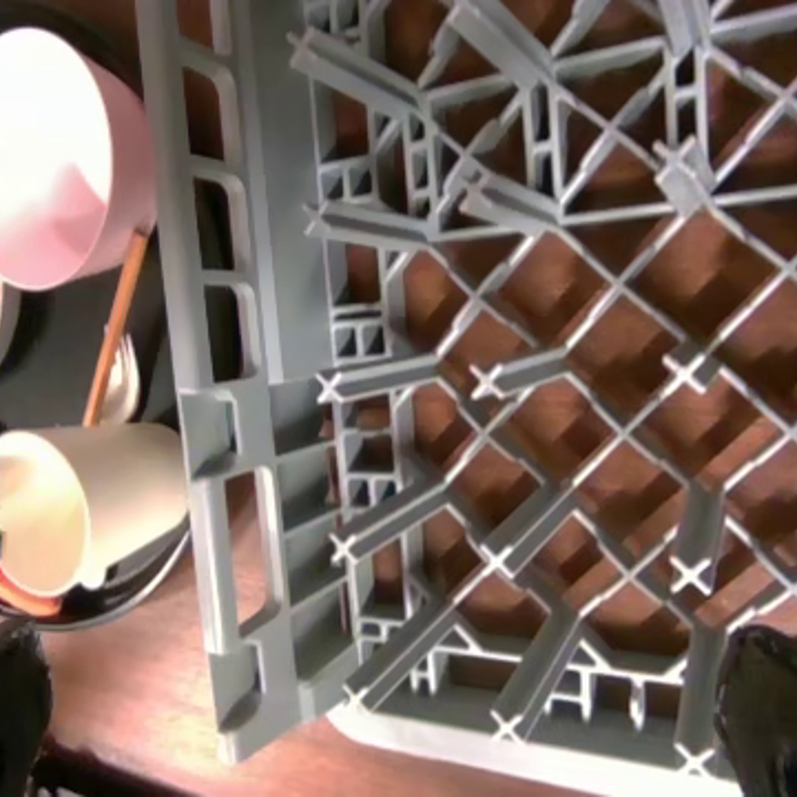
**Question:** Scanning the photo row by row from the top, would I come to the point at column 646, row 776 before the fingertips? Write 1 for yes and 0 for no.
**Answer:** 0

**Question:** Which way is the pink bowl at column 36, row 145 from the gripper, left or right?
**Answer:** Left

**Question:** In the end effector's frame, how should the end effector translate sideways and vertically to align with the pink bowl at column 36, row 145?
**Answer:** Left 19.1 cm and up 3.5 cm

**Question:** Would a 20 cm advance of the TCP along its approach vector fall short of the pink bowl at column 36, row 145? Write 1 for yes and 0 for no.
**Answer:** 1

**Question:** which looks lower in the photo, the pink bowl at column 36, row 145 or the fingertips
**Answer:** The fingertips

